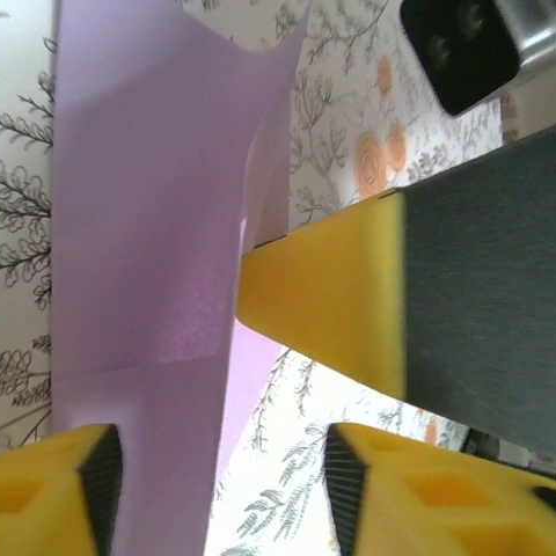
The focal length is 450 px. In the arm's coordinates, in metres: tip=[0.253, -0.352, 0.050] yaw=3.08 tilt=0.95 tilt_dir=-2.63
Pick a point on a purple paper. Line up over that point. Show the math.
Purple paper: pixel (170, 133)
Going straight down, the gripper lands at: (129, 416)
Offset right in the image ~ 0.014 m
Offset up in the image ~ 0.075 m
Image right, in the arm's axes = (cos(yaw), sin(yaw)) = (cos(3.08), sin(3.08)) = (-0.998, 0.062)
Image up, in the arm's axes = (-sin(yaw), cos(yaw)) = (-0.062, -0.998)
Move = offset right * image right + offset up * image up = 0.014 * (-0.998, 0.062) + 0.075 * (-0.062, -0.998) = (-0.019, -0.074) m
Target = tip + move = (0.253, -0.352) + (-0.019, -0.074) = (0.234, -0.426) m
Distance to move = sqrt((-0.019)**2 + (-0.074)**2) = 0.076 m
Already lined up (within 0.02 m)? 0.076 >= 0.02, so no
